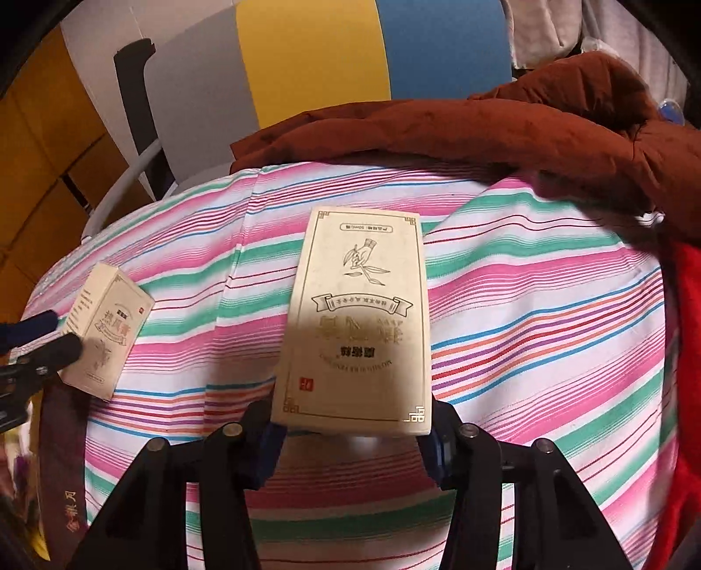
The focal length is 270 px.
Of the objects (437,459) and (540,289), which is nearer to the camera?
(437,459)

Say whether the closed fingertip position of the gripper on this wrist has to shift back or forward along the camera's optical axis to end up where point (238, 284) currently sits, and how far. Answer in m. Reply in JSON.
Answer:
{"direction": "forward", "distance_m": 0.044}

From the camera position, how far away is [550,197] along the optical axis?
0.183 metres

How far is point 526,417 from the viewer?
0.361ft

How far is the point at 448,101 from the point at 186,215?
10.95 inches

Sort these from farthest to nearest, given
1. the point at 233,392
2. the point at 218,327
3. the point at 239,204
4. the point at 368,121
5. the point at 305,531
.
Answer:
the point at 239,204 → the point at 368,121 → the point at 218,327 → the point at 233,392 → the point at 305,531

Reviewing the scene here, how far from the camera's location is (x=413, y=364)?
0.278 ft

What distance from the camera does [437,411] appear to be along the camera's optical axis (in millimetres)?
84

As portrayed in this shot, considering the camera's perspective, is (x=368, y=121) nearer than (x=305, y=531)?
No

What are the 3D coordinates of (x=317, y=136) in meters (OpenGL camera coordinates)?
(-0.031, 0.166, -0.222)

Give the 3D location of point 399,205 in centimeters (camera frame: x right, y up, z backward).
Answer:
(3.8, 7.7, -19.2)

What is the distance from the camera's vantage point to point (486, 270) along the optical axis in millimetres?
153

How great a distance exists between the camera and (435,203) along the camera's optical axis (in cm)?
18.8

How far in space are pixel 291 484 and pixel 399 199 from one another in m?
0.203

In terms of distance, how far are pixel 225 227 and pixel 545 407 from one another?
0.272 metres

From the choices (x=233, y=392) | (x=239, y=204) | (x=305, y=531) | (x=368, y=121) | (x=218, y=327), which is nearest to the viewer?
(x=305, y=531)

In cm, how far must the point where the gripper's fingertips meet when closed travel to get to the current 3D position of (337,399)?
5.0

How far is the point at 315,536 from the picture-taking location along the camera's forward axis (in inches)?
3.70

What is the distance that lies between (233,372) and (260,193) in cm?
16.8

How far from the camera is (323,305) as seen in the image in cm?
9.6

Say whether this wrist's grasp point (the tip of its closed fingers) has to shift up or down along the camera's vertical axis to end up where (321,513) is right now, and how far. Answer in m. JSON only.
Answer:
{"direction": "down", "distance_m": 0.061}

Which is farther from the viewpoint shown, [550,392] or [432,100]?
[432,100]

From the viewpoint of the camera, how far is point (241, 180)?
0.815 ft

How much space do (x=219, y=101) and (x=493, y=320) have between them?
0.852m

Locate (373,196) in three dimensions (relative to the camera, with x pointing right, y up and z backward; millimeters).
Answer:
(20, 89, -202)

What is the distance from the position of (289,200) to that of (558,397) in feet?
0.797

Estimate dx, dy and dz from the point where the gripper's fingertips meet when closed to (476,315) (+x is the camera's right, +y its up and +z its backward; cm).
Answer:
(7.1, 3.2, -1.2)
